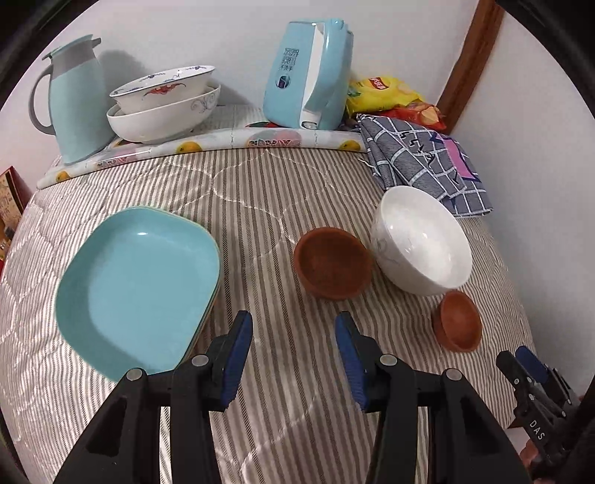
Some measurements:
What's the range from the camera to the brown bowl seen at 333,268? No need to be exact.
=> Maybe 22 cm.
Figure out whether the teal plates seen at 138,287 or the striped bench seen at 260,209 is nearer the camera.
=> The teal plates, I think.
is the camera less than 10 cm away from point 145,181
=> No.
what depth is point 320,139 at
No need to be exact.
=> Estimated at 31 cm.
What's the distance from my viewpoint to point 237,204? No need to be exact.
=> The depth is 25 cm.
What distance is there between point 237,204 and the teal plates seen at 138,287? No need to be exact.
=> That's roughly 14 cm.
